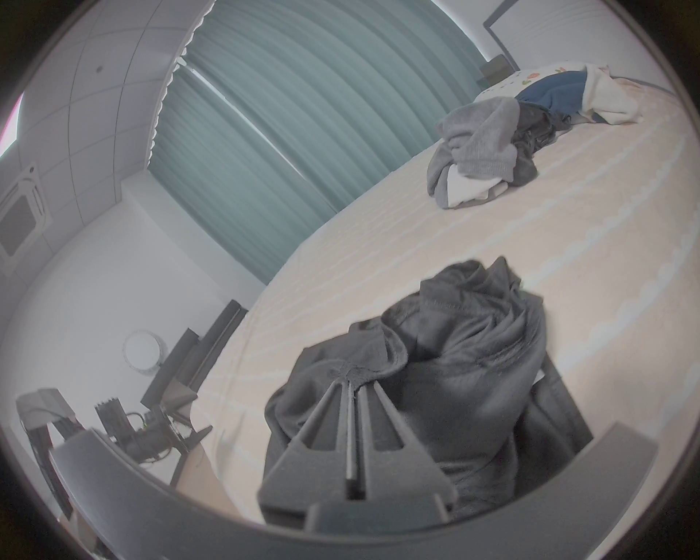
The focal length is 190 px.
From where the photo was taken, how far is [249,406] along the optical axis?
0.31m

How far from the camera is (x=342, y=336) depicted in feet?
0.78

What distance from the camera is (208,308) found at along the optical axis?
2.23 metres

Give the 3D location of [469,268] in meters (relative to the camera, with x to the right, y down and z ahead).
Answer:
(0.102, -0.010, 0.145)

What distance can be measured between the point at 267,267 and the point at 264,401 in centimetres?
230.6

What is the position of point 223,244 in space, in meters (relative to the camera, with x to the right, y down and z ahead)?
(-1.709, -0.482, 2.261)

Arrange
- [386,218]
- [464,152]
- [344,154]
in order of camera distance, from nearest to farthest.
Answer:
[464,152] → [386,218] → [344,154]

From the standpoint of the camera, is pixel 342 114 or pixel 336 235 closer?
pixel 336 235

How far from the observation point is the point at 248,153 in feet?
4.66

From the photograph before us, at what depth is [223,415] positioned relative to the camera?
357 millimetres

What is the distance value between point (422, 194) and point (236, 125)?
6.149 feet

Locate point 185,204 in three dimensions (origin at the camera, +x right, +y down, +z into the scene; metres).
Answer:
(-2.214, -1.027, 1.950)

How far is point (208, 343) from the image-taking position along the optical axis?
1.82 meters

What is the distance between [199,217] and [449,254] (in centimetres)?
291.4

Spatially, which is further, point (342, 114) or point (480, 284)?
point (342, 114)

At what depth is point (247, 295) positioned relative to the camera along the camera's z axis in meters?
2.39

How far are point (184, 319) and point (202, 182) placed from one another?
1.72 meters

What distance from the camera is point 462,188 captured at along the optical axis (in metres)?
0.25

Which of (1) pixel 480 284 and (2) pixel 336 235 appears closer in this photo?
(1) pixel 480 284

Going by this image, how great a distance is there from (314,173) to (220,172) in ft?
3.63

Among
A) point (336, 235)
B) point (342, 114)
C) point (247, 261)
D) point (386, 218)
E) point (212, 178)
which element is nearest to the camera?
point (386, 218)

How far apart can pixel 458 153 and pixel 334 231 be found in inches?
28.06

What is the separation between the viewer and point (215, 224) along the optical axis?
207.2 cm
